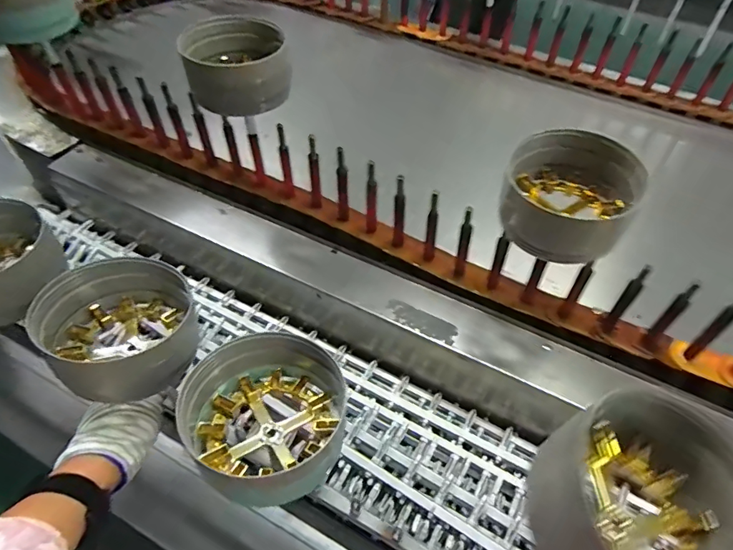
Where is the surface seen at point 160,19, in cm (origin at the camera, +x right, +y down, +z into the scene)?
(-49.4, -61.3, 119.7)

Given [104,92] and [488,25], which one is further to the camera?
[488,25]

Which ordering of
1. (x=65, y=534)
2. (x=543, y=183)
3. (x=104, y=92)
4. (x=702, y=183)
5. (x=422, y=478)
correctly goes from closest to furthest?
1. (x=65, y=534)
2. (x=543, y=183)
3. (x=422, y=478)
4. (x=104, y=92)
5. (x=702, y=183)

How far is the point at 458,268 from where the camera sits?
26.69 inches

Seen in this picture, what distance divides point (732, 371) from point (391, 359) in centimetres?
44.7

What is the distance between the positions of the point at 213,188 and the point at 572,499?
0.755 meters

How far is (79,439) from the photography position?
45.9 cm

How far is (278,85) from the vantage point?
0.656m

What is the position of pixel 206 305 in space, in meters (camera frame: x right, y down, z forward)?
(-0.260, 0.052, 0.785)

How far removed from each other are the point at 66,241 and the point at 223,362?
0.596m

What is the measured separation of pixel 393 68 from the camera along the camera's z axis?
1.390 meters

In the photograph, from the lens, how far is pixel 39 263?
0.546 m

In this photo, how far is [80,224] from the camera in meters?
0.917

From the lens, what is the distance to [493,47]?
1.109 m

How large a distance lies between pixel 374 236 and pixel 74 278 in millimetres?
399

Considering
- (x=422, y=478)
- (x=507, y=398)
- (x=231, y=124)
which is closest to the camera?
(x=422, y=478)

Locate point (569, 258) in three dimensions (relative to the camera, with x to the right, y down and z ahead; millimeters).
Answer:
(218, -17, 500)

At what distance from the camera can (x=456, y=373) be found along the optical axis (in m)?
0.731

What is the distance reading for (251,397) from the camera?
46.4cm

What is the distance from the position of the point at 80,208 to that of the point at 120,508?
1.867 feet

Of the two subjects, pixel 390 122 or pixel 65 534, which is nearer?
pixel 65 534

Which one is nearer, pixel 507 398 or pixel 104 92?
pixel 507 398

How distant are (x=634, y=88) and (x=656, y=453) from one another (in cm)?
89.9
